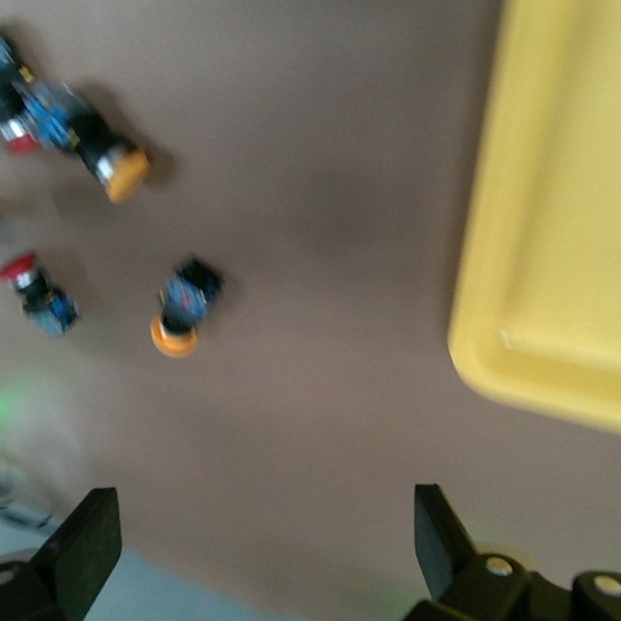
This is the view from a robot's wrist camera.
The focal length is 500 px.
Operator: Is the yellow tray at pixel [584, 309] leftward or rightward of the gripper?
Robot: Right.
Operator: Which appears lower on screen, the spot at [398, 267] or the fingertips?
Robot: The fingertips.
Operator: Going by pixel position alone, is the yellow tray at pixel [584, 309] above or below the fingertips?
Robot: Above.
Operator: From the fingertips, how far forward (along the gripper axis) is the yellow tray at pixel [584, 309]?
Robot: 5.3 inches.
